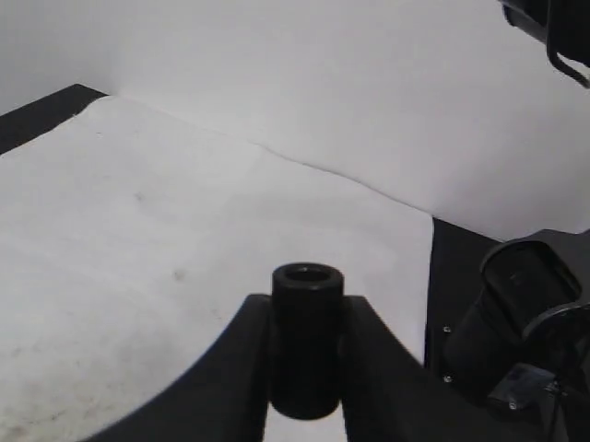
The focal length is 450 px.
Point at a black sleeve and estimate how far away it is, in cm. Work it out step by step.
Location: (305, 360)
Edges: (307, 262), (307, 419)
Span in pixels = 419 − 262 = 157 px
Actual span ≈ 3.5 cm
Depth = focal length × actual span / span in pixels = 450 × 3.5 / 157 = 10.0 cm
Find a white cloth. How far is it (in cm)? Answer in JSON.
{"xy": [183, 240], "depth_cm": 55.3}
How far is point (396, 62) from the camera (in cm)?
60.2
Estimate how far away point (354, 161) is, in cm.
70.5
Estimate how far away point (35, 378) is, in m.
0.381
